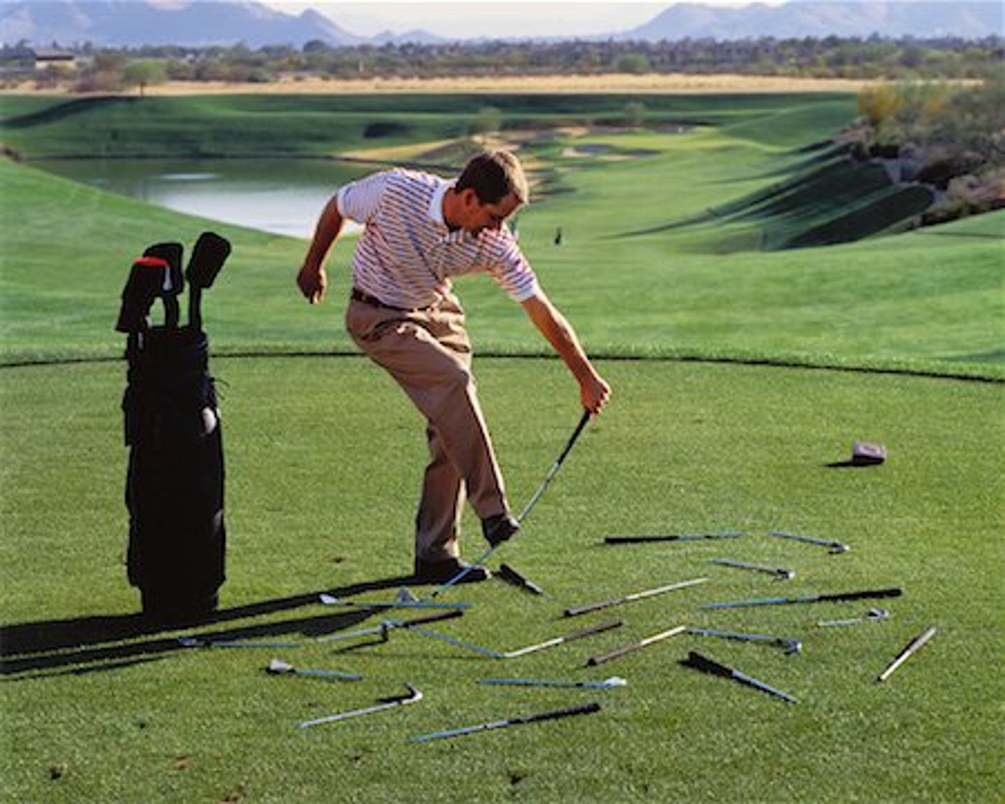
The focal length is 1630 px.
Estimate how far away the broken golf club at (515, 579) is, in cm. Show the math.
Edge pixels: (498, 567), (542, 595)
True size ≈ 20.2 cm
Size in the image = √((542 − 498)² + (595 − 567)²) = 52 px
Depth = focal length × true size / size in the image = 1630 × 20.2 / 52 = 633.2 cm
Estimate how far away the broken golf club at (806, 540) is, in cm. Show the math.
Edge pixels: (771, 531), (846, 552)
True size ≈ 32.9 cm
Size in the image = √((846 − 771)² + (552 − 531)²) = 78 px
Depth = focal length × true size / size in the image = 1630 × 32.9 / 78 = 687.5 cm
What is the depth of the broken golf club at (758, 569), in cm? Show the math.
Edge pixels: (711, 561), (795, 576)
True size ≈ 33.6 cm
Size in the image = √((795 − 711)² + (576 − 561)²) = 85 px
Depth = focal length × true size / size in the image = 1630 × 33.6 / 85 = 644.3 cm
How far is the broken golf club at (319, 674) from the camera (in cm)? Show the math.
Edge pixels: (264, 667), (362, 677)
True size ≈ 32.3 cm
Size in the image = √((362 − 264)² + (677 − 667)²) = 99 px
Depth = focal length × true size / size in the image = 1630 × 32.3 / 99 = 531.8 cm
